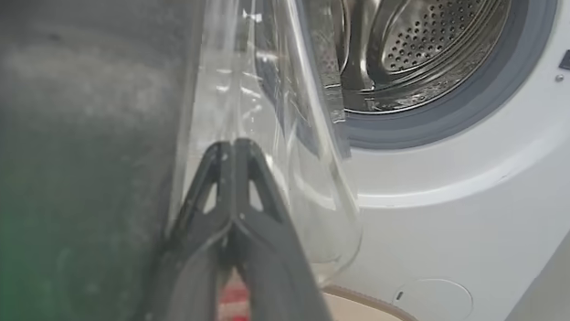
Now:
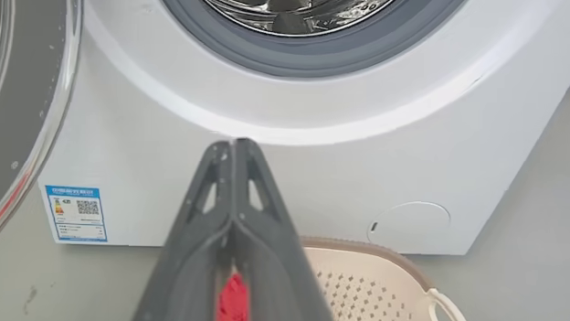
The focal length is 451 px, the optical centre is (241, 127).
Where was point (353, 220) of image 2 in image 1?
[381, 286]
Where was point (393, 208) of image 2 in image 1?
[419, 281]
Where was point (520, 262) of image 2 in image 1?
out of view
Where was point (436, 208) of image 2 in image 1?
[459, 289]
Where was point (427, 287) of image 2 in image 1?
out of view
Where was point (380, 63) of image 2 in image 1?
[422, 146]
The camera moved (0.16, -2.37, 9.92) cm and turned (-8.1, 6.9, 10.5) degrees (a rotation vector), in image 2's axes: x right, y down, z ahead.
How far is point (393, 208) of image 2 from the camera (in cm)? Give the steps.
Same point in image 1: (419, 281)
Lens distortion: small
With the camera's turn undone = (419, 281) rotated by (8.1, -6.9, -10.5) degrees = (372, 181)
Shift in y = 181 - 208 = -27 px
Pixels from centre = 181 - 127 = 54 px
Depth = (focal length * move down - pixels from centre * move ahead) / shift = (451 * (-2.37) - 54 * 9.92) / (-27) = (-1068.87 - 535.68) / (-27) = -1604.55 / (-27) = 59.4 cm
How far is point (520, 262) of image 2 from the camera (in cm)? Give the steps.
Same point in image 1: out of view, so can't triangulate
Depth by eye: about 71.0 cm
